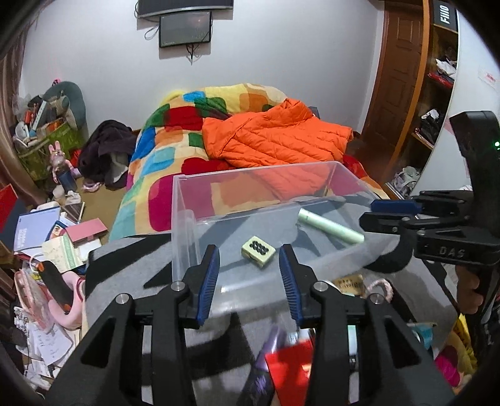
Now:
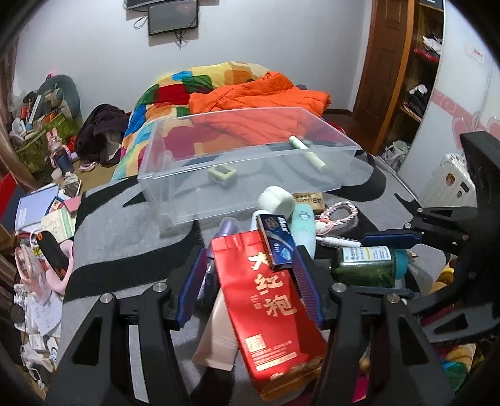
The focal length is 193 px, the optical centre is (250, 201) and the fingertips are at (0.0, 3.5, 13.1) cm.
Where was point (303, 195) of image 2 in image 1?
[345, 280]
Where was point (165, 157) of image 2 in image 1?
[187, 222]
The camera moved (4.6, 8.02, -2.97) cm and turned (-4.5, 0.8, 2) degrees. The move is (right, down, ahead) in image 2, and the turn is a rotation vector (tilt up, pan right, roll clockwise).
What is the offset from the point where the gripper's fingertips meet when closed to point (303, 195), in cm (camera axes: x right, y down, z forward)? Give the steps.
Match in image 1: (345, 280)
Lens distortion: too large to triangulate
Estimated depth ~ 22.8 cm
Right of the camera ~ 6.4 cm
Down from the camera ~ -0.8 cm
Offset = (right, down, depth) - fingertips = (6.4, -0.8, 22.8) - (0.0, 3.5, 13.1) = (6.4, -4.3, 9.7) cm
If I closed now, would that point be between the fingertips? no
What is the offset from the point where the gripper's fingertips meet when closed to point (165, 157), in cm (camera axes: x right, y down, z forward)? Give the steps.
Match in image 1: (187, 222)
Lens distortion: too large to triangulate
Estimated depth ~ 27.9 cm
Right of the camera ~ -13.4 cm
Down from the camera ~ -7.0 cm
Offset = (right, down, depth) - fingertips = (-13.4, -7.0, 27.9) - (0.0, 3.5, 13.1) = (-13.4, -10.5, 14.8) cm
If I closed now, would that point be between the fingertips? no
